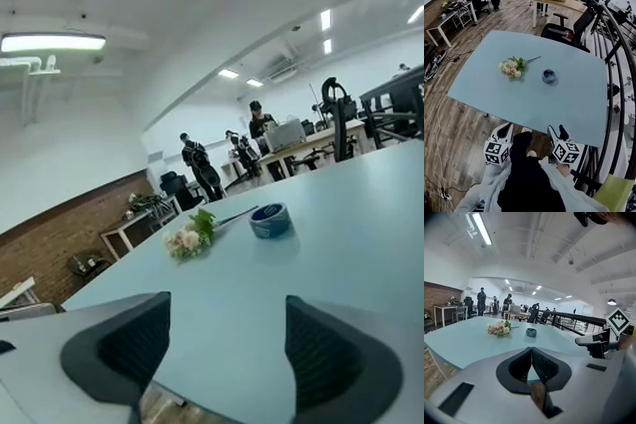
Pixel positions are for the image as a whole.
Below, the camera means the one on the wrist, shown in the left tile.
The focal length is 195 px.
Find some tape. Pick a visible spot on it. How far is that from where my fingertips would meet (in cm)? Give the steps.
Where the fingertips would meet: pixel (212, 295), depth ≈ 10.7 cm
Tape: pixel (269, 219), depth ≈ 39.4 cm
Ahead = object depth − fingertip depth = 39.4 − 10.7 = 28.7 cm
Right of the fingertips ≈ 10.0 cm
Down from the fingertips ≈ -2.0 cm
Distance = √(ahead² + right² + down²) = √(28.7² + 10.0² + (-2.0)²) = 30.5 cm
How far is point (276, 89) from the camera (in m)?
5.660
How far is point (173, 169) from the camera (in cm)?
427.9
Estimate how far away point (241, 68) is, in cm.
523.6
